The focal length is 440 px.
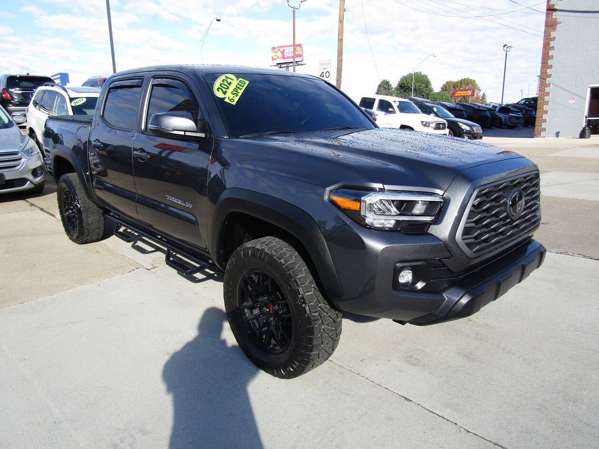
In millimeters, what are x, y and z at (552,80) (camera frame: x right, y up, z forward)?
(10977, 6266, 19195)

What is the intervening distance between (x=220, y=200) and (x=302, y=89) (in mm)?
1482

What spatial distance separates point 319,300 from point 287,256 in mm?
296

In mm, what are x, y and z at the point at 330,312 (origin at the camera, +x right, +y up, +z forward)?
(171, -481, 2428)

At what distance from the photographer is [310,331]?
2.36 metres

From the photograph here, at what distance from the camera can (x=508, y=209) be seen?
2513 mm

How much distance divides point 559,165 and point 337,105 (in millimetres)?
9431

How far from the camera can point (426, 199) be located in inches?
86.4

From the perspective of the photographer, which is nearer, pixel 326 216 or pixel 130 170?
pixel 326 216

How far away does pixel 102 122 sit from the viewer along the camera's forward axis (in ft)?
14.5

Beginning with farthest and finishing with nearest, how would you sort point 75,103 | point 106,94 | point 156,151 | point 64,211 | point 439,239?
point 75,103
point 64,211
point 106,94
point 156,151
point 439,239

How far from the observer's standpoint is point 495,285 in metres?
2.37

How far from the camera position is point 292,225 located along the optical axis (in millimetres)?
2379

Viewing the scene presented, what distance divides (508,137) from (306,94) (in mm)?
20001

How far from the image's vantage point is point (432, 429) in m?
2.28

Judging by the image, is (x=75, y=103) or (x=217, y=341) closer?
(x=217, y=341)

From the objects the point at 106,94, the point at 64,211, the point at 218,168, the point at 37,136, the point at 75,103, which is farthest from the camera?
the point at 37,136

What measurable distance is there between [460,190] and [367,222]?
19.8 inches

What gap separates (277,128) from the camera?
3.20 metres

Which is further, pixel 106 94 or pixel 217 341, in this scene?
pixel 106 94

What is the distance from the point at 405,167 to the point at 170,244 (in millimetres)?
2282

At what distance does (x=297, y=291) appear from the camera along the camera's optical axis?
234 cm

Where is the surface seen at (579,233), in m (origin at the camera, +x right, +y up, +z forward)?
(3.35, -0.11, 5.30)
